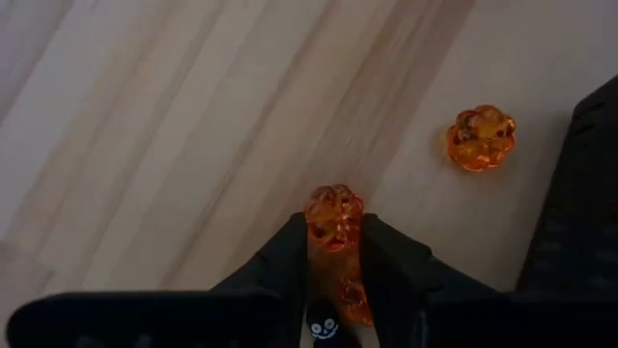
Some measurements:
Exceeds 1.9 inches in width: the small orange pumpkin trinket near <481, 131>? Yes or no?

no

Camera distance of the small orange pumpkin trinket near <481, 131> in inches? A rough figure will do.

about 4 inches

